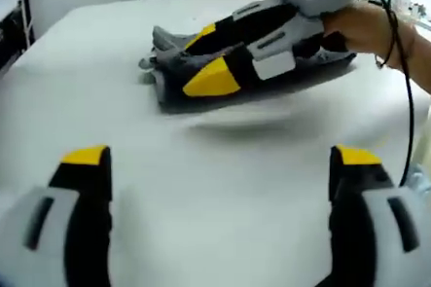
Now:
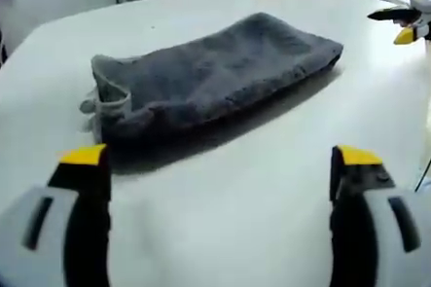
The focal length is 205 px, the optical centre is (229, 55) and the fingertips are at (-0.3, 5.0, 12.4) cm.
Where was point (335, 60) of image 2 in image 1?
[350, 58]
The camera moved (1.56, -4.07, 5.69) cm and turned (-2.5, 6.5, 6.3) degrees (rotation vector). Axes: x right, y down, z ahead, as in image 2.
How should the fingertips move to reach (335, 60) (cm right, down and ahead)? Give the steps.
Match in image 1: (350, 58)
Lens distortion: too large to triangulate
Depth ~ 30.4 cm
Right of the camera ~ 17.4 cm
Down from the camera ~ 0.8 cm
From the fingertips = (right, down, depth) - fingertips = (17.4, 0.8, 30.4) - (-0.3, 5.0, 12.4) = (17.7, -4.2, 18.0) cm
Between the fingers? no
